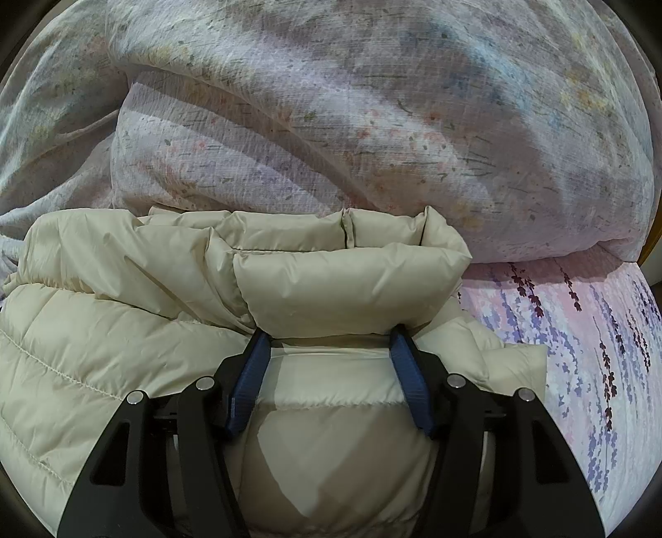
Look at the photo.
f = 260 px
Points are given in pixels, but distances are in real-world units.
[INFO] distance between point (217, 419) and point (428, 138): 12.5cm
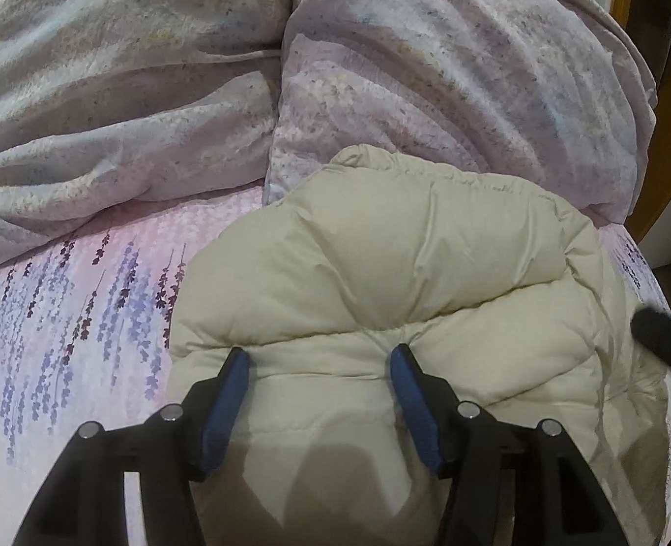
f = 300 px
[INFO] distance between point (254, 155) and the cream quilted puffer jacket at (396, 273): 21.1cm
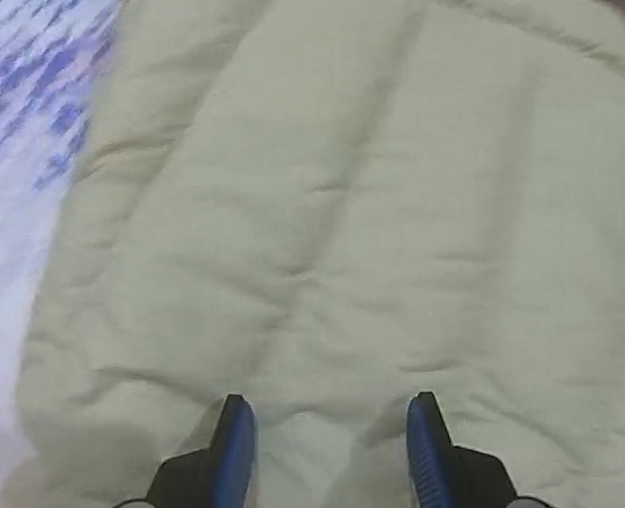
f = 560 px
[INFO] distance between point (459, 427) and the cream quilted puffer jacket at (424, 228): 6.0cm
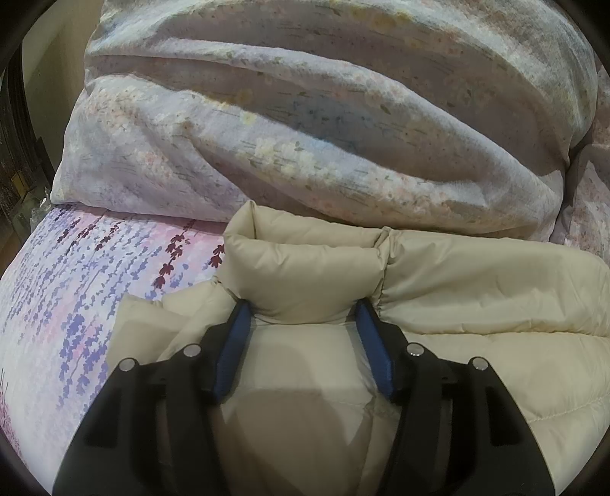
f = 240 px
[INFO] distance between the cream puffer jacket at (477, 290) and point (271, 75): 16.0cm
